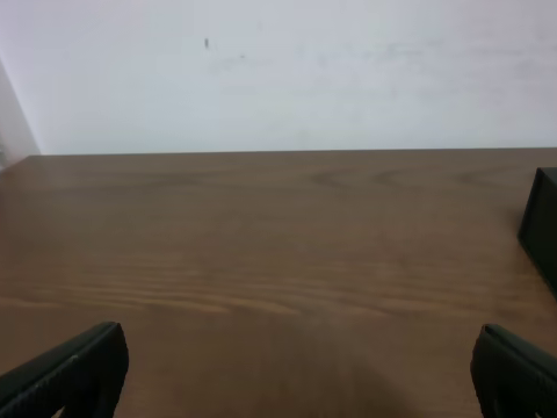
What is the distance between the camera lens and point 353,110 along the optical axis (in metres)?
0.589

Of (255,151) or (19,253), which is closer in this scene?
(19,253)

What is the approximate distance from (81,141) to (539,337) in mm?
717

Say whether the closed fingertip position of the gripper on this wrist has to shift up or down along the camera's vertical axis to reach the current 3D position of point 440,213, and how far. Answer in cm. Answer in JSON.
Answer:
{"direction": "up", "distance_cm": 2.9}

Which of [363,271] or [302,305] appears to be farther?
[363,271]

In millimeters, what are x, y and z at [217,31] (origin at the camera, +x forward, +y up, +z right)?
(556, 259, -89)

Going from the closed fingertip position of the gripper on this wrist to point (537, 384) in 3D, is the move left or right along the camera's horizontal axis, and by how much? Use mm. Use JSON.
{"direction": "right", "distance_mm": 45}

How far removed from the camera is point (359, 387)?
0.256 m

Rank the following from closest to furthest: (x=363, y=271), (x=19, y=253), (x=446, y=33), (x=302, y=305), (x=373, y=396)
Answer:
(x=373, y=396), (x=302, y=305), (x=363, y=271), (x=19, y=253), (x=446, y=33)

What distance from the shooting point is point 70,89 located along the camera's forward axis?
25.08 inches

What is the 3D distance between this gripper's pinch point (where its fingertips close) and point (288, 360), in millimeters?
201

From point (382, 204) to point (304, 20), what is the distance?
28.7 cm

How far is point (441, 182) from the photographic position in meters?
0.494

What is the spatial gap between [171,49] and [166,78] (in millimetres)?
45

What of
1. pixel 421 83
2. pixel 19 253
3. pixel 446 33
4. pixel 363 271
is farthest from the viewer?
pixel 421 83

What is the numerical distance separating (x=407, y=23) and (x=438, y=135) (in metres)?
0.177

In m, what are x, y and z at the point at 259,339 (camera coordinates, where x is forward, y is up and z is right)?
(0.299, -0.103, -0.015)

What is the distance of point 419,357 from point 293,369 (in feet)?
0.308

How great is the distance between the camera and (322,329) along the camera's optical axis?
0.991 ft

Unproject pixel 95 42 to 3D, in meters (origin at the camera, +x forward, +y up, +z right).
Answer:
(0.589, 0.256, -0.280)

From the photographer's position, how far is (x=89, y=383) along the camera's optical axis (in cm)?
8.2

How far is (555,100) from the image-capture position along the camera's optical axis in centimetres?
54.0

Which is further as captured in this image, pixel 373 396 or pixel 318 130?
pixel 318 130

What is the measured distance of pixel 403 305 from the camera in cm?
31.5

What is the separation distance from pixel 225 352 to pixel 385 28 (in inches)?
18.52

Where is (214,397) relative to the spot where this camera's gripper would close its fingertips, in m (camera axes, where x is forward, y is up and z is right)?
(0.164, -0.096, -0.047)

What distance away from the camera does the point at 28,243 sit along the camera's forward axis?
0.445 metres
